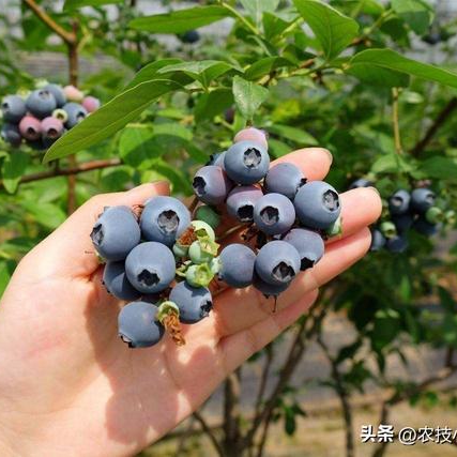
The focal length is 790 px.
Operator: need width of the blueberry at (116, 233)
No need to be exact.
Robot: 2 cm
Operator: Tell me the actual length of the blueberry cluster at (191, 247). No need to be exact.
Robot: 8 cm
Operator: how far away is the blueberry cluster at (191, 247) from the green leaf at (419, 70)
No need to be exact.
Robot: 10 cm
